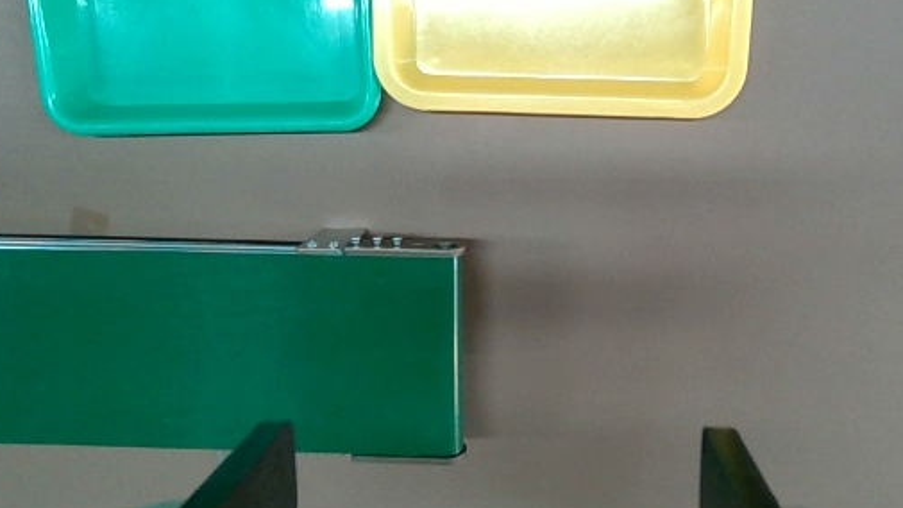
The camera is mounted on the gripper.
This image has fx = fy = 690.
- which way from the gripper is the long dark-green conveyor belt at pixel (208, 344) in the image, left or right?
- Left
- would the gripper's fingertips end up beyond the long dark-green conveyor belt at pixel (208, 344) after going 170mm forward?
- No
